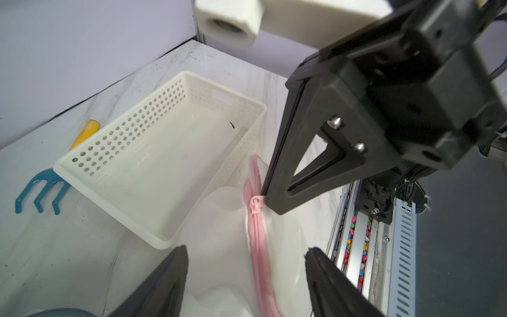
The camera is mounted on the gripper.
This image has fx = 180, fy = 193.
1. find the forward offset of the pink plastic zip from the fingertips along the approach axis
Report lengths in cm. Leave out the unit.
3.5
2. Is the gripper more to the left than the basket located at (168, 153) is?
no
3. The pink plastic zip, left or right of the fingertips, and how much? Report lengths in cm. Leave out the unit. Count right as positive.
0.3
4. What forward distance along the approach axis separates the fingertips from the basket? Report lengths in cm. Leave out the unit.
32.0
